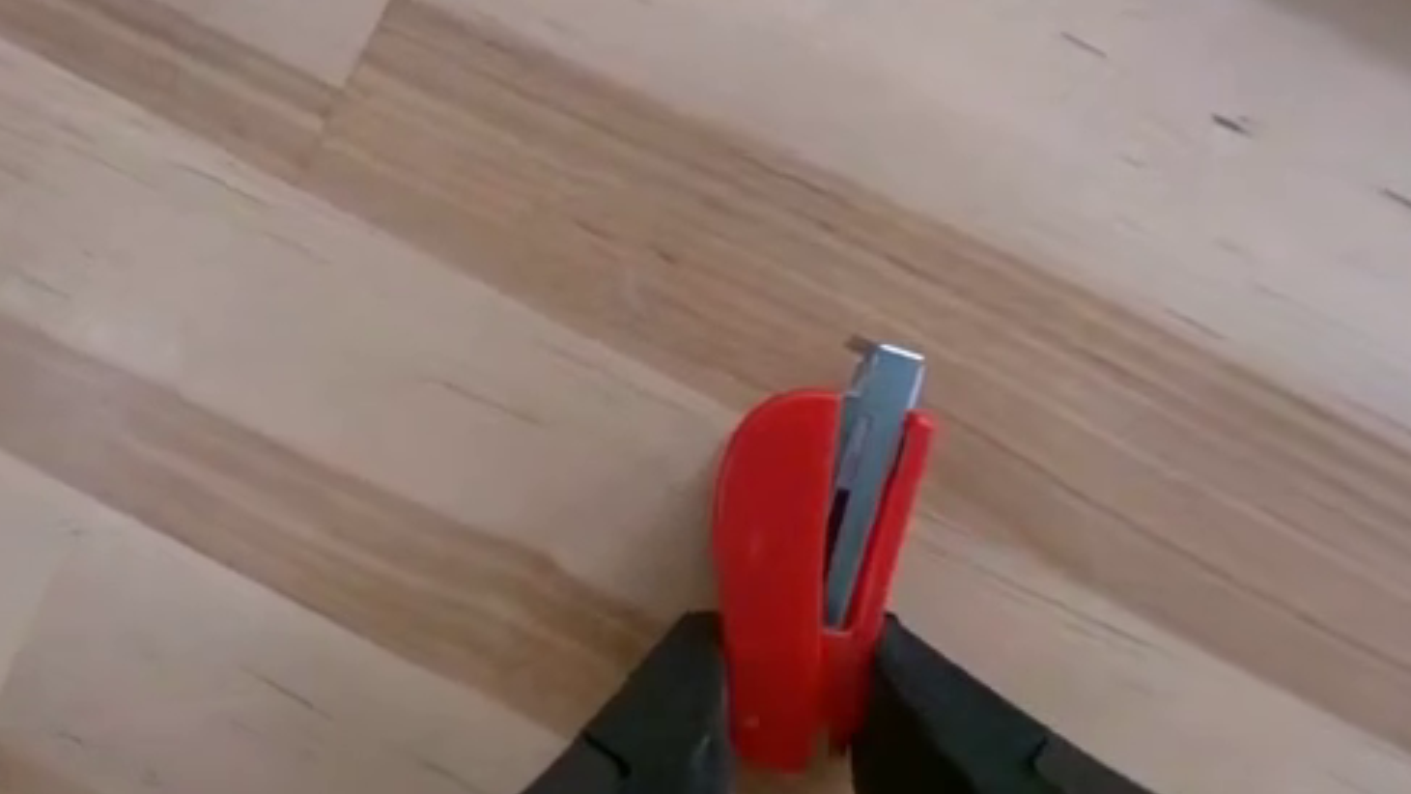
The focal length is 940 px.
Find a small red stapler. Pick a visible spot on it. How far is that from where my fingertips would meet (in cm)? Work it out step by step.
Where the fingertips would meet: at (795, 652), depth: about 10.9 cm
Small red stapler: at (812, 560), depth: about 9.6 cm
Ahead = object depth - fingertip depth = 9.6 - 10.9 = -1.3 cm
Right of the fingertips: about 0.1 cm
Down from the fingertips: about -1.2 cm
Straight-line distance = sqrt(ahead^2 + right^2 + down^2) = sqrt((-1.3)^2 + 0.1^2 + (-1.2)^2) = 1.8 cm
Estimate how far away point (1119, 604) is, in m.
0.106
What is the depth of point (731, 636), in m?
0.097
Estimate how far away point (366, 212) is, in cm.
10.4
